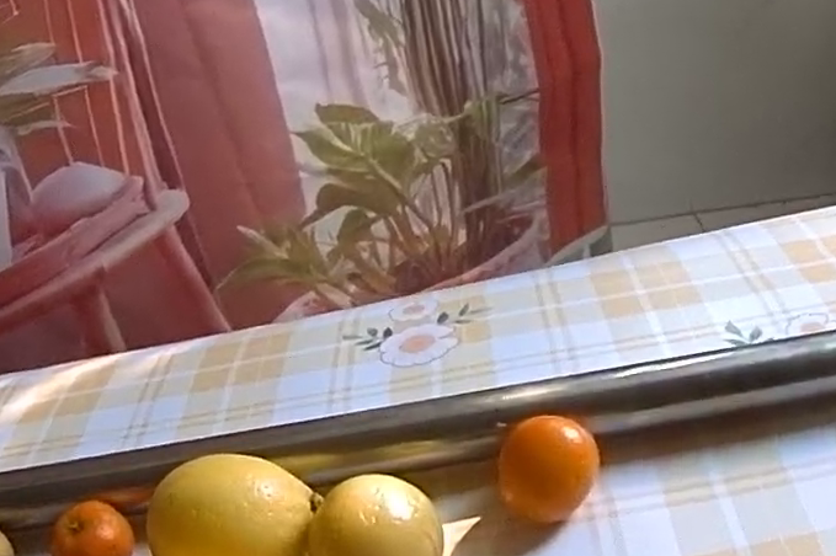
Question: Suppose a robot drags the lone mandarin @ (549,469) a little to the left. Relative to the image, is that toward the centre or away from the centre?
Answer: toward the centre

Question: For a grab at the centre of this view, which way should the robot correct to get the lone mandarin @ (549,469), left or right?
Answer: right

